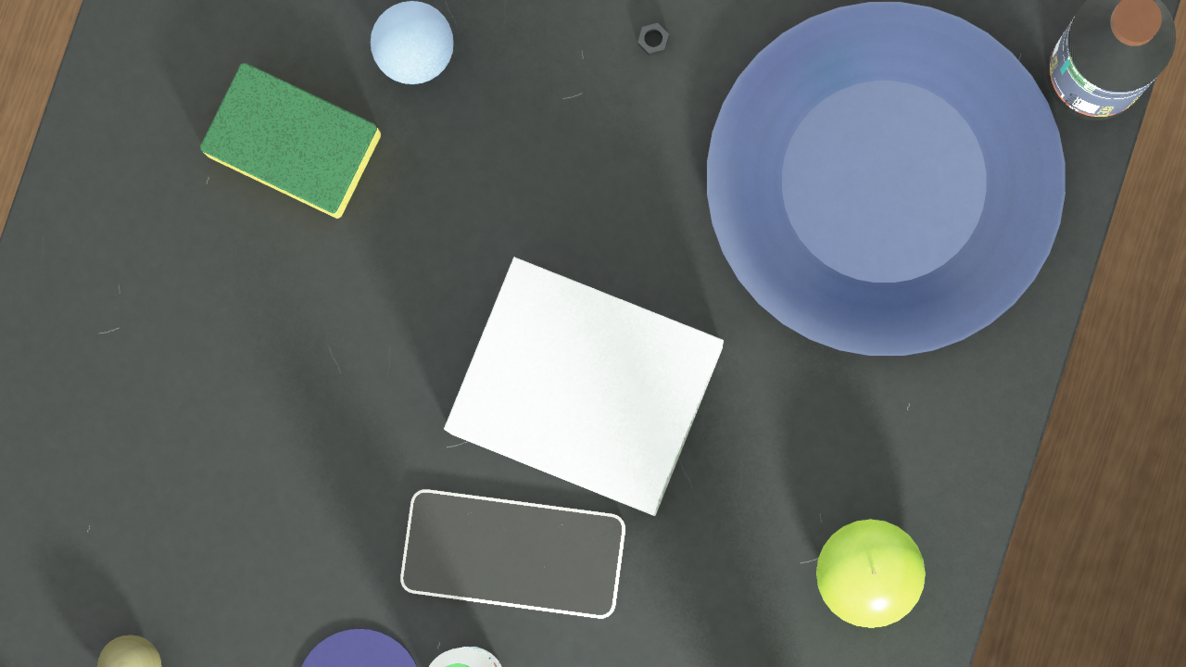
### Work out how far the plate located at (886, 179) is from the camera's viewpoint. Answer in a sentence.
The z-distance from the camera to the plate located at (886, 179) is 196 cm.

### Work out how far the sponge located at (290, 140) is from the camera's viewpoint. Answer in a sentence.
The z-distance from the camera to the sponge located at (290, 140) is 195 cm.

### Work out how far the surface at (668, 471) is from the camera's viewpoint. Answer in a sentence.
The z-distance from the camera to the surface at (668, 471) is 188 cm.

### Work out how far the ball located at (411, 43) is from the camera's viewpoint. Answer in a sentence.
The z-distance from the camera to the ball located at (411, 43) is 192 cm.

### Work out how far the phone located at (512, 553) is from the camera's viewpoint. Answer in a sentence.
The z-distance from the camera to the phone located at (512, 553) is 194 cm.

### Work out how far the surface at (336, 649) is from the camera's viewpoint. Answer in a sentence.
The z-distance from the camera to the surface at (336, 649) is 194 cm.

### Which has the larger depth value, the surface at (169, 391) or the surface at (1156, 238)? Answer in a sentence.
Of the surface at (169, 391) and the surface at (1156, 238), the one farther from the camera is the surface at (1156, 238).

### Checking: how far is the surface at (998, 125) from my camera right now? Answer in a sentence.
In this image, the depth of the surface at (998, 125) is roughly 195 cm.

